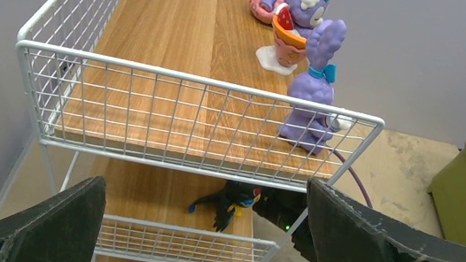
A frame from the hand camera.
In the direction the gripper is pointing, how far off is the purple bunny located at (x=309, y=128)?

7.9 centimetres

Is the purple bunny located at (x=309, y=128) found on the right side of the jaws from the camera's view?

yes

